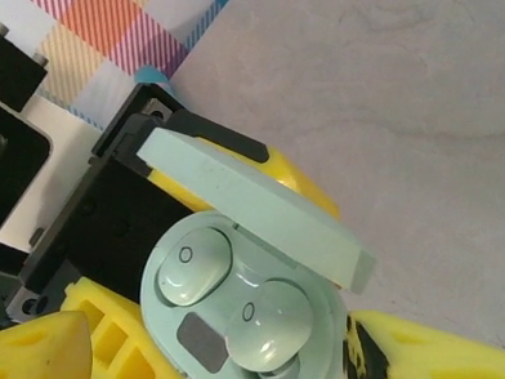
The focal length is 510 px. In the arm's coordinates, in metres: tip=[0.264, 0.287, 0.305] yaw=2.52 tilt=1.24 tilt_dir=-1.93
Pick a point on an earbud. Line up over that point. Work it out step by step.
Earbud: at (269, 330)
Spot straight below the gripper: (261, 357)
Gap right in the image ~ 0.003 m
Gap up in the image ~ 0.005 m
Image right, in the arm's axes = (cos(yaw), sin(yaw)) = (cos(2.52), sin(2.52)) = (-0.813, 0.582)
Image up, in the arm's axes = (-sin(yaw), cos(yaw)) = (-0.582, -0.813)
Move = gap right * image right + gap up * image up = 0.003 * (-0.813, 0.582) + 0.005 * (-0.582, -0.813) = (-0.005, -0.002) m
New position = tip + move = (0.264, 0.287) + (-0.005, -0.002) = (0.259, 0.285) m
Length of the move = sqrt((-0.005)**2 + (-0.002)**2) = 0.005 m
Already lined up (within 0.02 m)? 0.005 < 0.02, so yes
